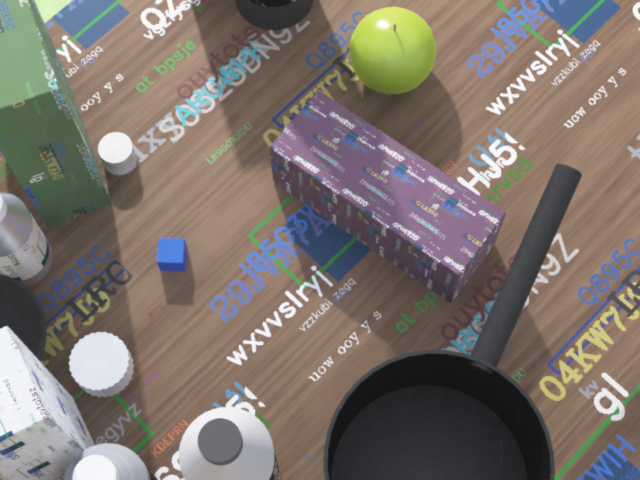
Q1. What depth would a depth sensor at the camera report for the cap at <101, 364>?
1. 94.8 centimeters 2. 175.0 centimeters
A1. 1

Q2. Answer this for the image: the bottle at <227, 448> closer to the camera than the spot at pixel <434, 260>?
1. No 2. Yes
A2. 2

Q3. How far into the scene is the spot at pixel <390, 271>, counting from the camera?
1. 100.3 centimeters 2. 158.8 centimeters
A3. 1

Q4. Compute the depth of the spot at pixel <463, 7> in camera coordinates.
1. 109.7 centimeters 2. 57.7 centimeters
A4. 1

